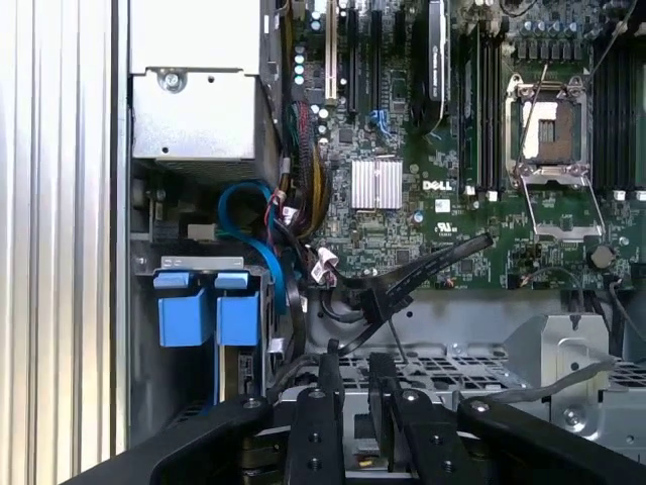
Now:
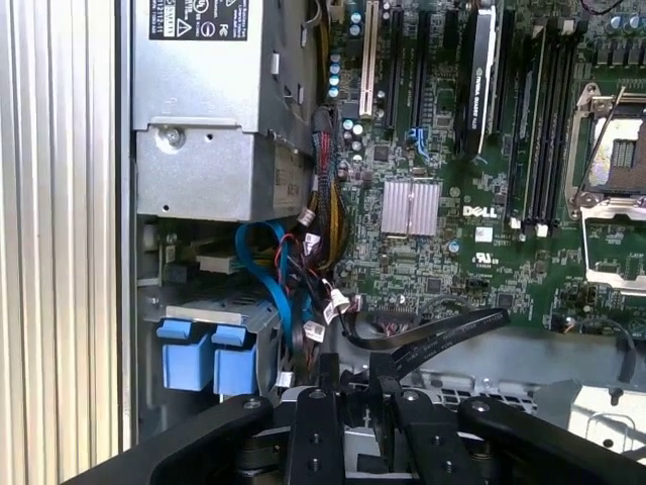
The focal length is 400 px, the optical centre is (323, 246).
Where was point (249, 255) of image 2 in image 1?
[232, 224]
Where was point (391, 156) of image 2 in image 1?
[354, 138]
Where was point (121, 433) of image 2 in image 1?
[113, 401]
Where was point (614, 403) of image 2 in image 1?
[575, 328]
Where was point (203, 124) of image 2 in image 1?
[204, 67]
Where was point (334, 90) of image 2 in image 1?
[299, 78]
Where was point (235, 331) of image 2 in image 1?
[238, 275]
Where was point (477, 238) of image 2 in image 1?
[437, 210]
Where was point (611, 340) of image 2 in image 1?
[556, 293]
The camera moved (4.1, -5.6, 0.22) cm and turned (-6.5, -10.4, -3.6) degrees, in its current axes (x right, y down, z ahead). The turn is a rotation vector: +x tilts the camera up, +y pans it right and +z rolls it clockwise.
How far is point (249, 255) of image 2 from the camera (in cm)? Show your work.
In image 1: (232, 224)
Lens distortion: small
Corrected for the turn = (232, 224) rotated by (6.5, 10.4, 3.6) degrees = (308, 176)
Shift in y = 176 − 255 = -79 px
Pixels from centre = 176 − 246 = -70 px
Depth = (focal length × move down − pixels from centre × move ahead) ÷ shift = (400 × (-5.6) − (-70) × 0.22) ÷ (-79) = (-2240 − (-15.4)) ÷ (-79) = -2224.6 ÷ (-79) = 28.2 cm
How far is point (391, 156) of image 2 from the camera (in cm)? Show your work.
In image 1: (354, 138)
Lens distortion: small
Corrected for the turn = (354, 138) rotated by (6.5, 10.4, 3.6) degrees = (441, 88)
Shift in y = 88 − 156 = -68 px
Pixels from centre = 88 − 246 = -158 px
Depth = (focal length × move down − pixels from centre × move ahead) ÷ shift = (400 × (-5.6) − (-158) × 0.22) ÷ (-68) = (-2240 − (-34.76)) ÷ (-68) = -2205.24 ÷ (-68) = 32.4 cm
